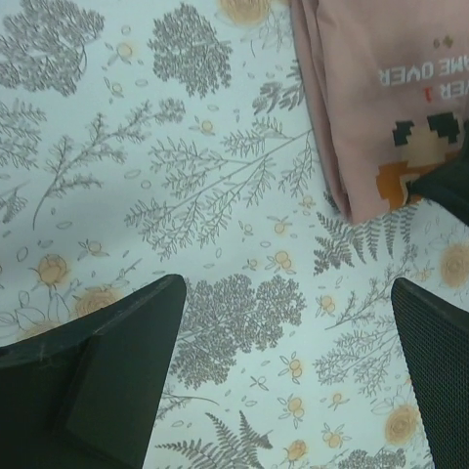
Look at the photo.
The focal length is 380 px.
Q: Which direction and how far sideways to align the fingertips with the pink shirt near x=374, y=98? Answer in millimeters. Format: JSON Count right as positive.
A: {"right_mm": 70}
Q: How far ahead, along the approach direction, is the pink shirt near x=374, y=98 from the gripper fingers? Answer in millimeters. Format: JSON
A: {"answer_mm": 204}
